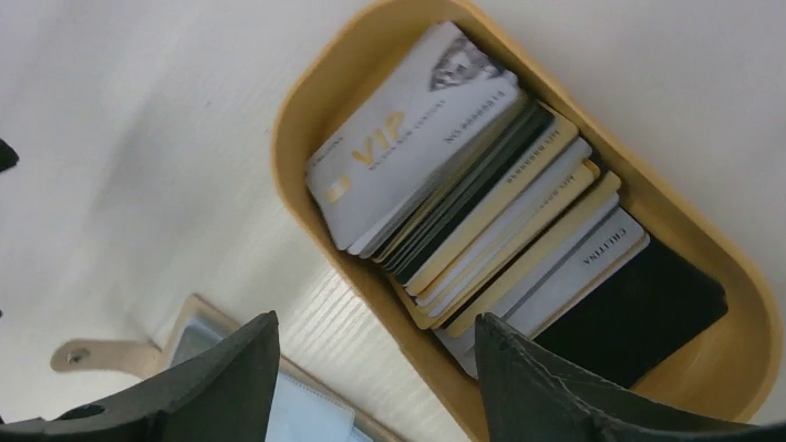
How long is the card near (x=450, y=89) in actual size (millimetres)? Just the number.
85
distance camera the oval wooden tray near (x=716, y=376)
Use millimetres. Just the number.
161
What's the depth of the card near (x=450, y=89) in this frame (millimetres)? Just the number.
173
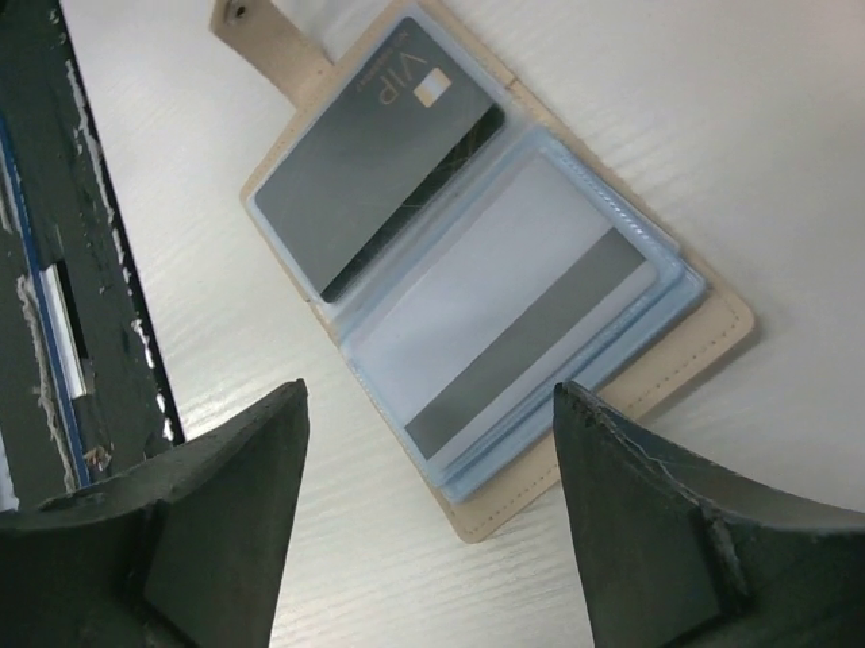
How long is the black card near (x=407, y=122) in actual size (millimetres)? Just the number.
85
distance camera the black card near (x=407, y=122)
Use millimetres. Just the number.
190
What's the depth of the card holder near (x=487, y=479) in this frame (millimetres)? Just the number.
170
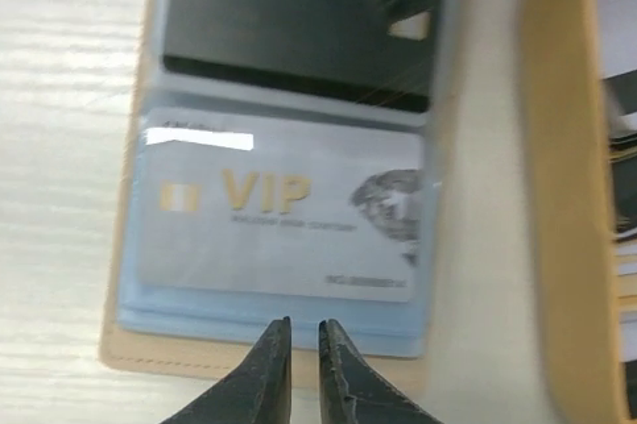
How long is the silver VIP card near (x=276, y=204) in actual size (millimetres)? Just the number.
90
distance camera the silver VIP card near (x=276, y=204)
Use millimetres. Just the number.
176
